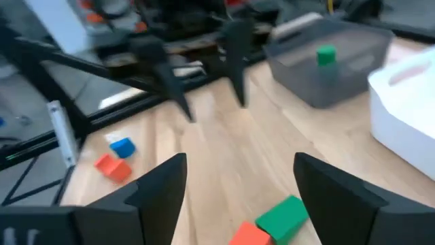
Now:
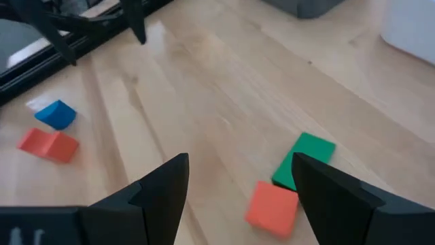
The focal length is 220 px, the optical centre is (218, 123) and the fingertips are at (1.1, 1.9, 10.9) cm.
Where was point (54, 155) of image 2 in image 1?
[114, 176]
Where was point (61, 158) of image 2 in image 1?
[118, 179]
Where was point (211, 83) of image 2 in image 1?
[235, 145]
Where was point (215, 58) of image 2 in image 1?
[243, 127]
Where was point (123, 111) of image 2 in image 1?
[167, 154]
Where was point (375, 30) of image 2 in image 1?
[368, 127]
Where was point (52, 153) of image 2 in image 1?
[113, 174]
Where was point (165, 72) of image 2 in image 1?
[204, 131]
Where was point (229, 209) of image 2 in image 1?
[223, 240]
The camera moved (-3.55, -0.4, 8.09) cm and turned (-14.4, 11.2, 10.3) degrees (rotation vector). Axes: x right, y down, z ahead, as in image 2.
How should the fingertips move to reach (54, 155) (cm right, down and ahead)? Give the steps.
Same point in image 1: (114, 176)
Lens distortion: small, but the shift is too small to rely on once the turn is undone
Estimated depth ≈ 25.8 cm
Right of the camera ≈ -19.5 cm
Down from the camera ≈ 3.8 cm
From the fingertips = (right, down, depth) - fingertips = (-19.5, 3.8, 25.8) - (1.1, 1.9, 10.9) = (-20.6, 1.9, 14.9) cm
Between the fingers? no
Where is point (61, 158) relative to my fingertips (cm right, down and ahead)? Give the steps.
Same point in image 1: (118, 179)
Lens distortion: small, but the shift is too small to rely on once the turn is undone
Estimated depth ≈ 26.3 cm
Right of the camera ≈ -19.0 cm
Down from the camera ≈ 4.3 cm
From the fingertips = (right, down, depth) - fingertips = (-19.0, 4.3, 26.3) - (1.1, 1.9, 10.9) = (-20.1, 2.4, 15.4) cm
Between the fingers? no
